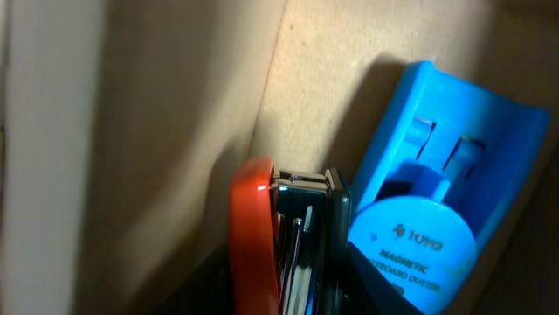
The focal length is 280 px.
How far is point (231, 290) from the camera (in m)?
0.079
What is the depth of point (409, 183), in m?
0.119
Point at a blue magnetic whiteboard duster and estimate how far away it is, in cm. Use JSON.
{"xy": [451, 154], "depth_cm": 11.9}
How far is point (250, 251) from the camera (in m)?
0.069
